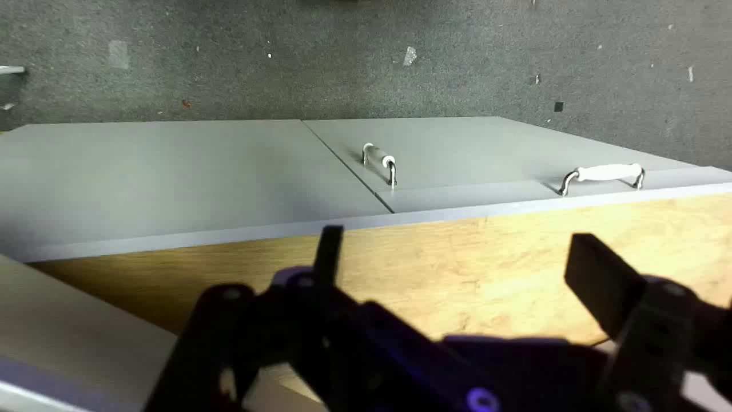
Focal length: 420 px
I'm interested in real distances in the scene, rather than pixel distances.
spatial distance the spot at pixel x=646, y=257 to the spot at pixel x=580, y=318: 13 centimeters
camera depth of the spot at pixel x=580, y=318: 60 centimeters
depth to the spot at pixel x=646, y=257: 59 centimeters
